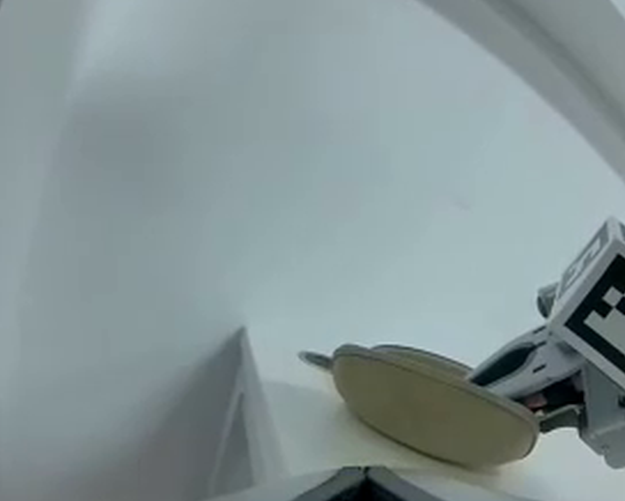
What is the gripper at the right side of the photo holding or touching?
A flat, rounded tan object
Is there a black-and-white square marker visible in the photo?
Yes, on the right side
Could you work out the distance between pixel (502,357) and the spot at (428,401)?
~3.7 in
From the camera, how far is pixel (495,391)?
~8.3 in
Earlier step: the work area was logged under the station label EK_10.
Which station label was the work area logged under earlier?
The work area was logged under station label EK_10.
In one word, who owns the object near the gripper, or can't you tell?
Unknown
